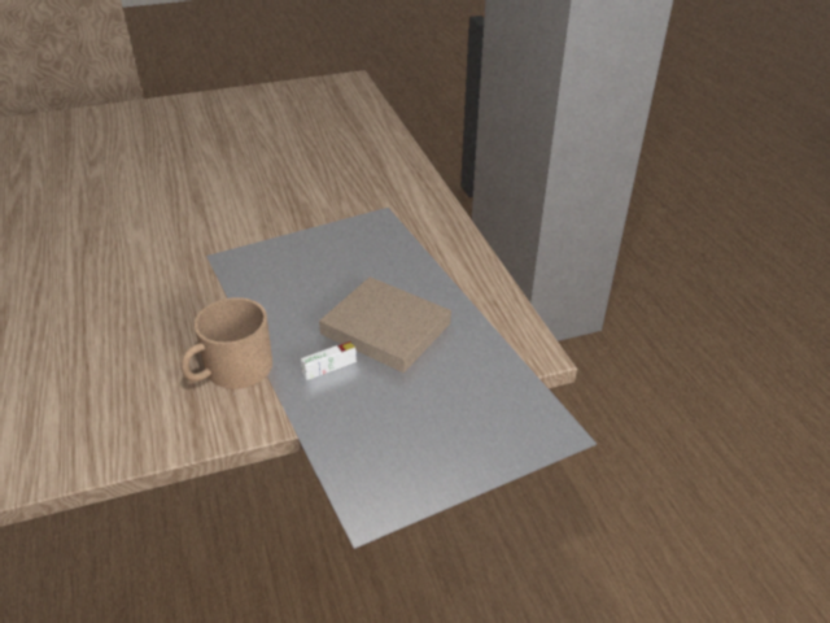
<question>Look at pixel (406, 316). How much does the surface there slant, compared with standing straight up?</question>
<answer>90°</answer>
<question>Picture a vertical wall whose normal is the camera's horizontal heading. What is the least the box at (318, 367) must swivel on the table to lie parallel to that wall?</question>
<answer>29°</answer>
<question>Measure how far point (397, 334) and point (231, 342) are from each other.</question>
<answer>23.1 cm</answer>
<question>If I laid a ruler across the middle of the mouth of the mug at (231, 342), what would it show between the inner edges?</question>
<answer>8.6 cm</answer>
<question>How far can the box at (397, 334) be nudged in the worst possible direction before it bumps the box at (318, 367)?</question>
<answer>1.1 cm</answer>
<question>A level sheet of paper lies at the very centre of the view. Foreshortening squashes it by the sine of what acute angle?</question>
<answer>40°</answer>
